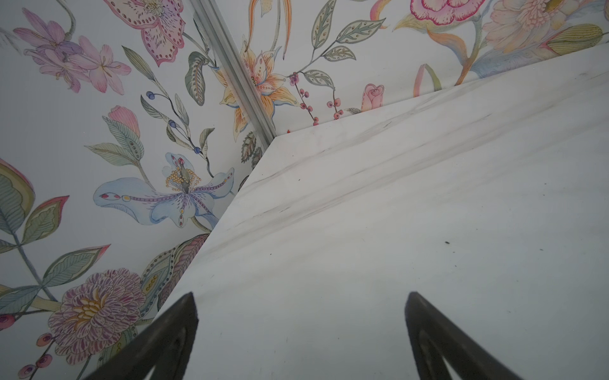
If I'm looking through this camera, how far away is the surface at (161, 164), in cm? around 34.5 centimetres
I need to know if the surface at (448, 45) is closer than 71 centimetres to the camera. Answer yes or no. yes
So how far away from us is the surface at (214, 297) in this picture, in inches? around 9.3 inches
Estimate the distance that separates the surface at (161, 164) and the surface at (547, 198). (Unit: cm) around 46.3 centimetres
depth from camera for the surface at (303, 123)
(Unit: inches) around 22.0 inches
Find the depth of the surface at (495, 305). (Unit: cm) around 14.1 centimetres
